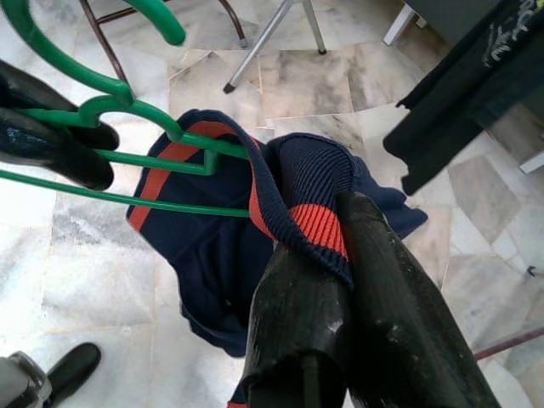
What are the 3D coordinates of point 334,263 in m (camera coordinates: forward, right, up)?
(0.060, 0.011, -0.011)

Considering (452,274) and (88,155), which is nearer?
(88,155)

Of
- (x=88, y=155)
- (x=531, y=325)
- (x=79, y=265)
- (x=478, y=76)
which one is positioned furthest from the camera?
(x=531, y=325)

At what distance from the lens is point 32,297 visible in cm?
77.6

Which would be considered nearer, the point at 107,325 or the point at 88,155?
the point at 88,155

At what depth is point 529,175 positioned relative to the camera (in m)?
1.252

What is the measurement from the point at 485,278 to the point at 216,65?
42.82 inches

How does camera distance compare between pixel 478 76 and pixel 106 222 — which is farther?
pixel 106 222

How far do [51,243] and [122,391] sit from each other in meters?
0.386

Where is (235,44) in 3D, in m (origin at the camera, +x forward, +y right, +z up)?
(1.213, -0.134, 0.553)

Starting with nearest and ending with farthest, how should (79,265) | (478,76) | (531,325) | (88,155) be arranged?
(88,155) → (478,76) → (79,265) → (531,325)

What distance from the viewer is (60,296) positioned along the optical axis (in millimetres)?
788

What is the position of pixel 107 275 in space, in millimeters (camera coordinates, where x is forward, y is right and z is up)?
(824, -397, -180)

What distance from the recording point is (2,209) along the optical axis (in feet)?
2.761

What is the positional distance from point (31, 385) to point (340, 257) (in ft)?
1.825

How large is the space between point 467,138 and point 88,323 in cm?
94.2

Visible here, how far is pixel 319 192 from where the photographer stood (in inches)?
3.03

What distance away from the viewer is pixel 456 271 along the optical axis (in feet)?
3.368

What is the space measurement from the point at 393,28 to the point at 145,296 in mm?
1288

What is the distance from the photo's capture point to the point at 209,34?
1205mm

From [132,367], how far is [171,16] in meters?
0.834

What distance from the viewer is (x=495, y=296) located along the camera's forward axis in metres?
1.019

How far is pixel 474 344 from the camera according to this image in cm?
94.5
